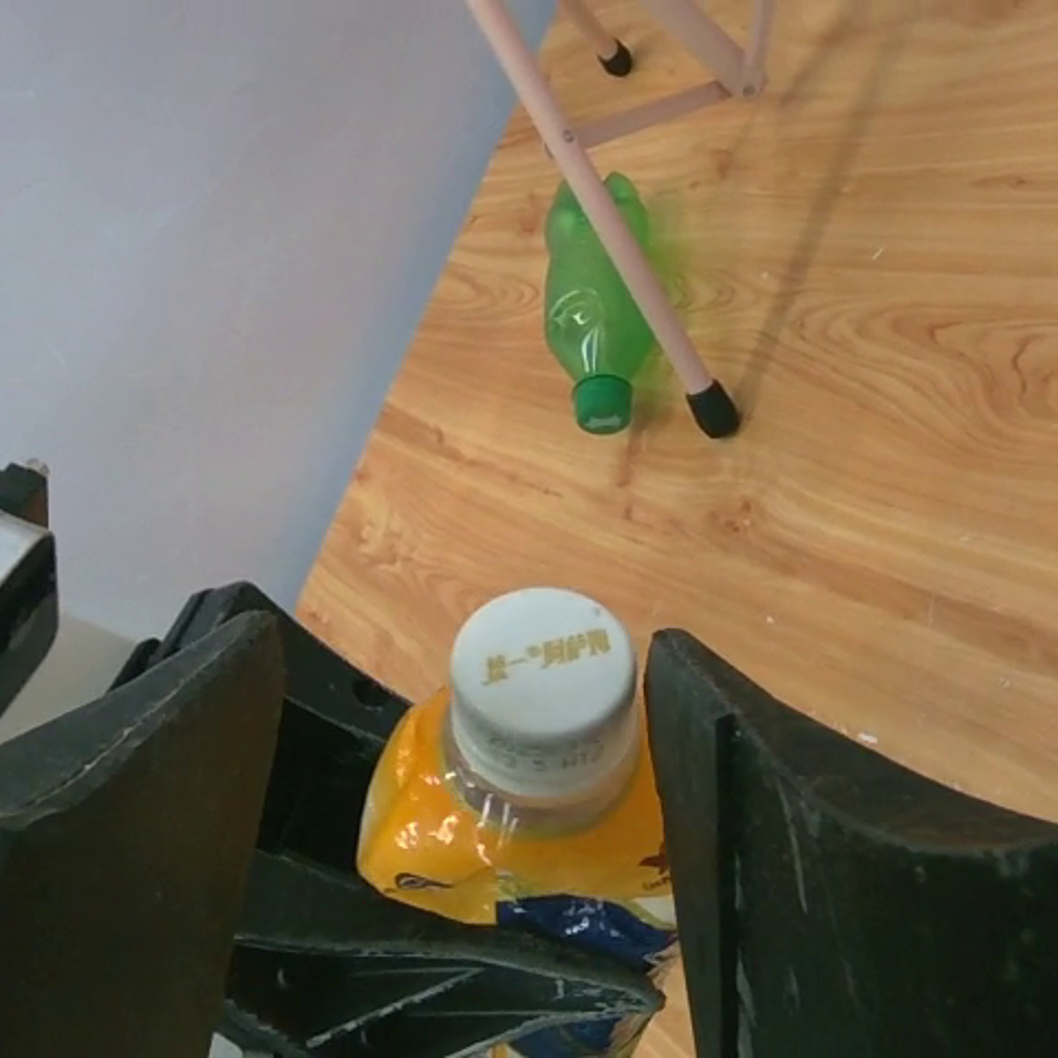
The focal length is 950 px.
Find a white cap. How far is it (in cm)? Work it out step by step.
Position in the image: (543, 660)
Opposite edges: (544, 587), (544, 799)
Span in the image = 799 - 587 = 212 px
True span ≈ 3.3 cm
Distance from the camera = focal length × true span / span in the image = 950 × 3.3 / 212 = 14.8 cm
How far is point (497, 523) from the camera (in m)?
0.60
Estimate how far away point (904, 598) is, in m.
0.36
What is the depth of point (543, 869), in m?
0.16
